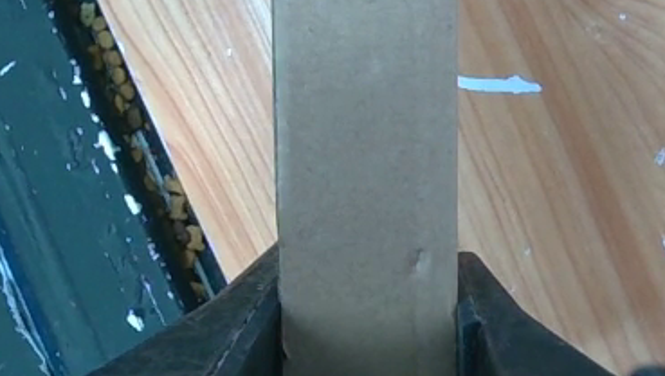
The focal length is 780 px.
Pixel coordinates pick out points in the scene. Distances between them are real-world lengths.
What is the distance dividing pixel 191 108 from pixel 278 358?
0.170 m

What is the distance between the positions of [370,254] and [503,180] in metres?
0.129

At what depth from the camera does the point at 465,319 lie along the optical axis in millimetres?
104

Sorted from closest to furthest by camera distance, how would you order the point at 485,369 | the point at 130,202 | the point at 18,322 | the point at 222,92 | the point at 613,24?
the point at 485,369, the point at 613,24, the point at 222,92, the point at 130,202, the point at 18,322

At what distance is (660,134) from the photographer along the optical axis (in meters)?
0.206

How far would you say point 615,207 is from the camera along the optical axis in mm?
214

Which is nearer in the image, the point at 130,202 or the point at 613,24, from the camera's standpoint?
the point at 613,24

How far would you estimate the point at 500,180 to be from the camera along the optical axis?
0.227m

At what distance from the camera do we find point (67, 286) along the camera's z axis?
300 millimetres

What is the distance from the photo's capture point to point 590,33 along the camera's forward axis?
210 mm

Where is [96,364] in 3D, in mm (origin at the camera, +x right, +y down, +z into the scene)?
(-87, 66, 300)

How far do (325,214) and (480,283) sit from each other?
2.8 centimetres

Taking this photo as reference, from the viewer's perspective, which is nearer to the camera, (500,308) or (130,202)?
(500,308)

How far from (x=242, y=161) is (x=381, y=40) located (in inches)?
6.40

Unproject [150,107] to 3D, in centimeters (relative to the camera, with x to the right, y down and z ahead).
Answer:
(-6.2, -2.8, 27.4)

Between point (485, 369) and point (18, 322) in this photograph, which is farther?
point (18, 322)

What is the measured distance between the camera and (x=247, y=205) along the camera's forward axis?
0.864 ft

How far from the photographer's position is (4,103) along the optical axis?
0.300m

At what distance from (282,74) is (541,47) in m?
0.133

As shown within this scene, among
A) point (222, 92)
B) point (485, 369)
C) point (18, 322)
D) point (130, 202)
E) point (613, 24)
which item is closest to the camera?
point (485, 369)

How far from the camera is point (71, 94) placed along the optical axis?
28.8cm

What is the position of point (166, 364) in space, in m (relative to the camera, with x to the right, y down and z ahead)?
(-0.018, 0.020, 0.090)

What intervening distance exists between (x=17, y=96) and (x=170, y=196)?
7.1 centimetres
